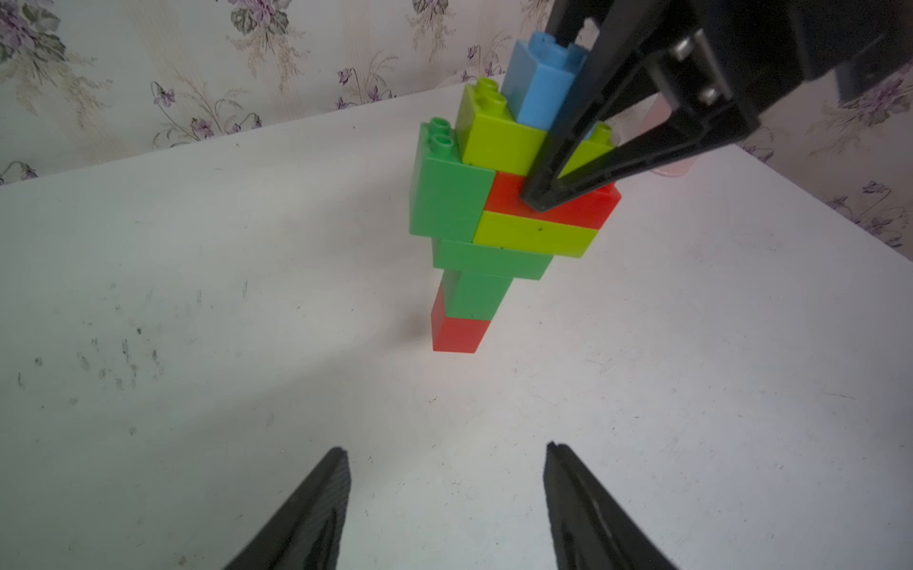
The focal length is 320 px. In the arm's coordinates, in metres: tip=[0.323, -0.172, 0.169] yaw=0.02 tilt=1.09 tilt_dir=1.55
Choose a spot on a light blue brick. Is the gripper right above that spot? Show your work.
Light blue brick: at (540, 84)
Where the gripper would land: (431, 497)
Offset right in the picture ≈ 0.023 m
Offset up in the picture ≈ 0.093 m
Picture right, in the arm's axes = (cos(yaw), sin(yaw)) = (cos(0.02), sin(0.02)) = (1.000, 0.020)
Picture up, in the arm's axes = (-sin(yaw), cos(yaw)) = (-0.020, 1.000)
Move = offset right * picture right + offset up * picture up = 0.023 * (1.000, 0.020) + 0.093 * (-0.020, 1.000) = (0.021, 0.093) m
Target = tip + move = (0.323, -0.172) + (0.021, 0.093) = (0.344, -0.079) m
Length of the move = sqrt(0.021^2 + 0.093^2) = 0.095 m
Lined up (within 0.02 m)? 0.095 >= 0.02, so no
